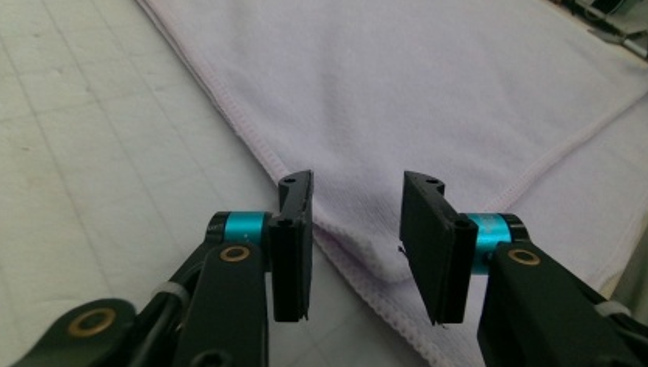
measured depth of the spot at (x=292, y=128)	15.1 cm
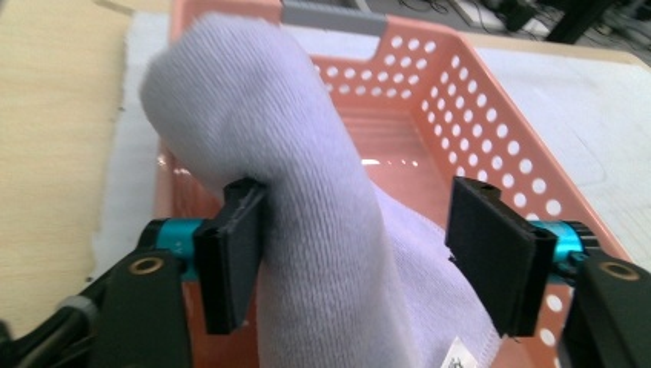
measured depth of the spot at (x=599, y=42)	257.7 cm
